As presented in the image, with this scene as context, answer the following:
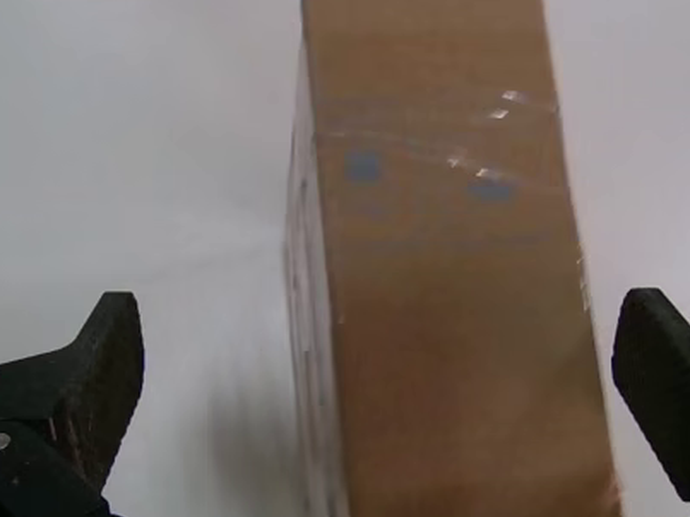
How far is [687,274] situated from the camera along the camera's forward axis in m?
0.400

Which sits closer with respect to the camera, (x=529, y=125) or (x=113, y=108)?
(x=529, y=125)

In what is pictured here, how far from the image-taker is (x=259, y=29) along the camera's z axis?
1.360 ft

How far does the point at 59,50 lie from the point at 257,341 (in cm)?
19.1

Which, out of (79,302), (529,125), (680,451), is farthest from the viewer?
(79,302)

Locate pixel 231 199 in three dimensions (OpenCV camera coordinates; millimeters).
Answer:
(-59, -31, 392)

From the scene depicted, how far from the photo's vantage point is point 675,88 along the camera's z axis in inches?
16.59

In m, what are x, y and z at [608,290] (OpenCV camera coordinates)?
(0.139, 0.017, 0.396)

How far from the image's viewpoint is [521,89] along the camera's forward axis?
173mm

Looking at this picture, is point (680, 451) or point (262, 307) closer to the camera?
point (680, 451)

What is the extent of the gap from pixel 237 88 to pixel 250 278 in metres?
0.105

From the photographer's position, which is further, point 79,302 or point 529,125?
point 79,302

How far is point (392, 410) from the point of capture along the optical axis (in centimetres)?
14.9

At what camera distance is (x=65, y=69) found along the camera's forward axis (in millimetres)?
401

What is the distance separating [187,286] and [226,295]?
20 mm

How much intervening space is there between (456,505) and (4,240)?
310mm

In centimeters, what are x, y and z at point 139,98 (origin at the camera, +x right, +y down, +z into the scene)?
(-11.0, -8.5, 39.9)

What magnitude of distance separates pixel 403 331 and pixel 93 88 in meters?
0.305

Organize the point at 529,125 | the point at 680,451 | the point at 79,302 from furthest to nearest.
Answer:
the point at 79,302, the point at 529,125, the point at 680,451

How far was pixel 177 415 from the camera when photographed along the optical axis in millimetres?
365

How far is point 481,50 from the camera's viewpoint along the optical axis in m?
0.174

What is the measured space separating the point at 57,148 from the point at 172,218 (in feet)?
0.237

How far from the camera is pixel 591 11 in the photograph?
42.8 centimetres
